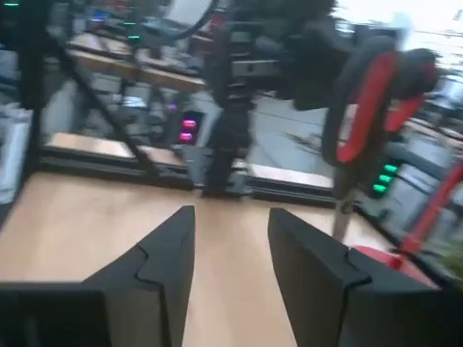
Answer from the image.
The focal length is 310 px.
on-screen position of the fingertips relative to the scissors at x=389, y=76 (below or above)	below
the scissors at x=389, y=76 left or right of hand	right
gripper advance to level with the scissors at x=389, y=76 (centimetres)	10.3
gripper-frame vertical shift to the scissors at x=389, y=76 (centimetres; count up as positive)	4.3
